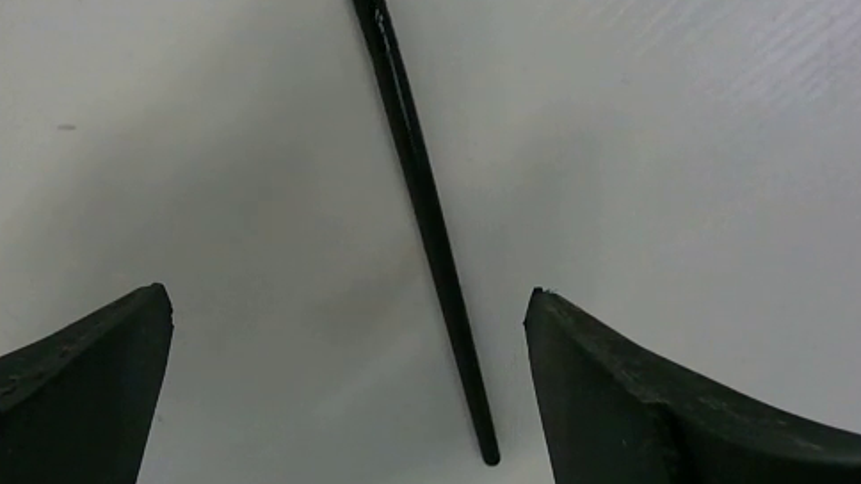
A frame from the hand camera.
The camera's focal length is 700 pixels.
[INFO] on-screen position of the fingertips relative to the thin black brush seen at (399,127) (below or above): below
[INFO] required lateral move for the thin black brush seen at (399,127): right
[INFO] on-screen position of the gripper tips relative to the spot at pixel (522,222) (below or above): below
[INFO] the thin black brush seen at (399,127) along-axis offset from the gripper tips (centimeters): 4.6
